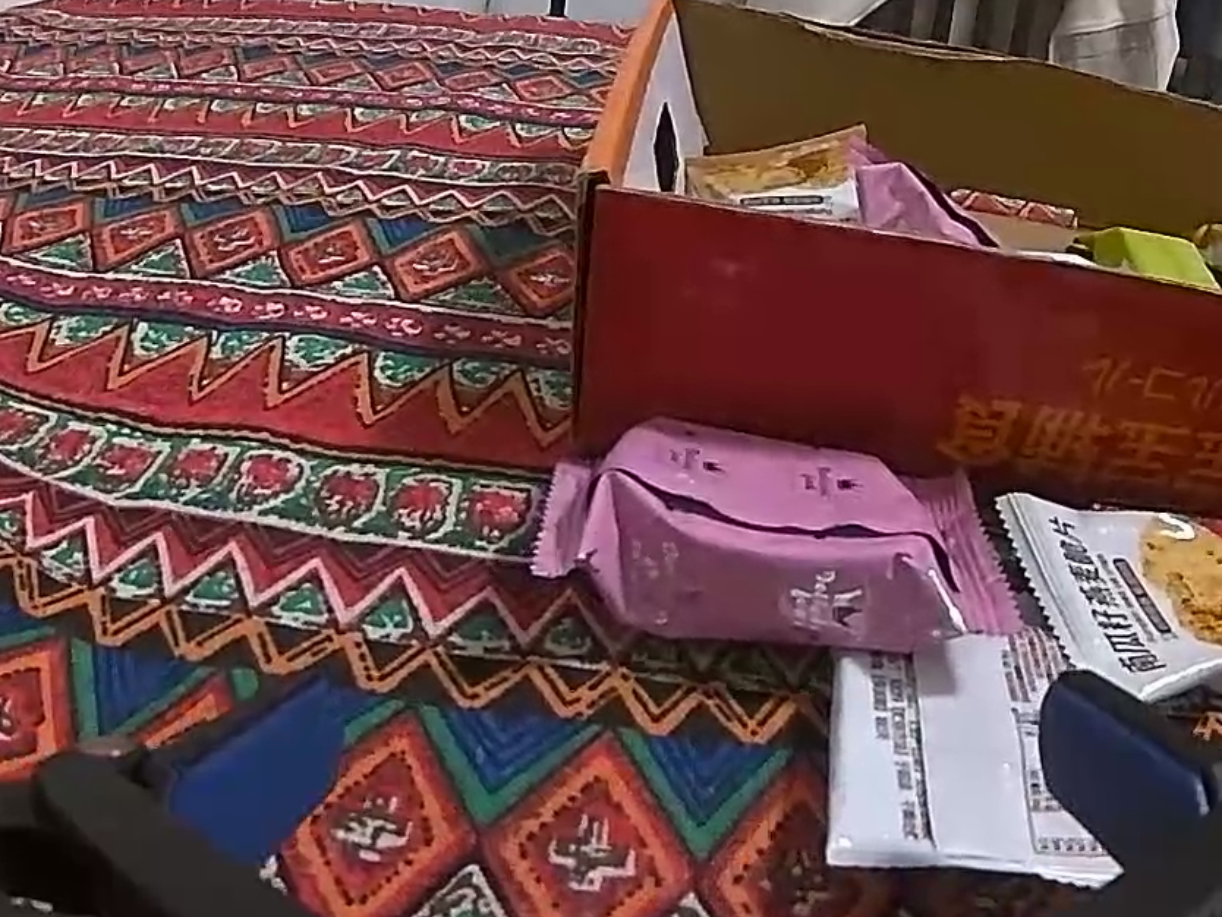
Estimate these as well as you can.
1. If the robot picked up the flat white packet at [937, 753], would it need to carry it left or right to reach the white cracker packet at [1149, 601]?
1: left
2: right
2
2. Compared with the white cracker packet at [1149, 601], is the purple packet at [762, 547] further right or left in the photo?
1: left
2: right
1
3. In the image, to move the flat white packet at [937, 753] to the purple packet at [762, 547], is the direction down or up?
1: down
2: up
2
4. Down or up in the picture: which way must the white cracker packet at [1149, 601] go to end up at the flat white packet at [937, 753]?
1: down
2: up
1
